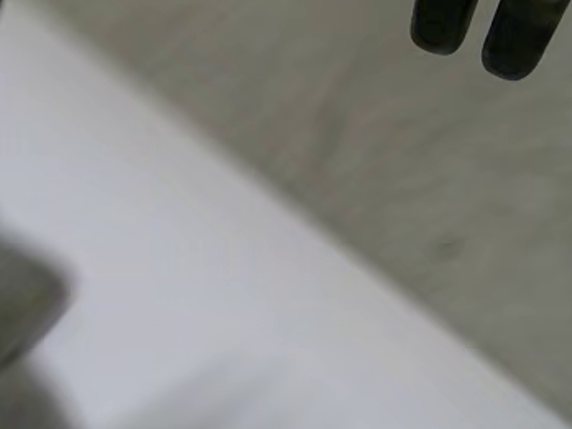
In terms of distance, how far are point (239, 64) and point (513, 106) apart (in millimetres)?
309

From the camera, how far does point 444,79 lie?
663 mm

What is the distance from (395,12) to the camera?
0.672 m

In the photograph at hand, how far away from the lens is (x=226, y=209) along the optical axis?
2.188 ft

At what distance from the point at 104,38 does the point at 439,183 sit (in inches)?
18.49

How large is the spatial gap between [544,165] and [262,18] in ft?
1.124

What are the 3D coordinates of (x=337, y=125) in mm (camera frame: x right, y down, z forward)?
(56, -98, 720)

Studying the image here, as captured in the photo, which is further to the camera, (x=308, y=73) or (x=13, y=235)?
(x=308, y=73)

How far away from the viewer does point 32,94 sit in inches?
25.58

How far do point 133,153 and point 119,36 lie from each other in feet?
0.797

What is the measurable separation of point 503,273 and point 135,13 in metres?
0.536

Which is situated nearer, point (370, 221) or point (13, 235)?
point (13, 235)

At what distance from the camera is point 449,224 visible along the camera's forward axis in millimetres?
686

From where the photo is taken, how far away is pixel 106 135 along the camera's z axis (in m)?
0.658

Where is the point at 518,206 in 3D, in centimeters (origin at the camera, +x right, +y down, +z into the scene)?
(22.9, -0.8, 65.4)

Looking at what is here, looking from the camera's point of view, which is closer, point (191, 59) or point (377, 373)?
point (377, 373)

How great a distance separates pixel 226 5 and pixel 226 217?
0.876ft

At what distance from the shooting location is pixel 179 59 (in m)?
0.792

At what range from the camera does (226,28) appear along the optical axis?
0.758m

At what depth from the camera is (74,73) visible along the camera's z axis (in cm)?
74.1

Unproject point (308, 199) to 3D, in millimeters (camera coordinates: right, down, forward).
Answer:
(25, -17, 750)
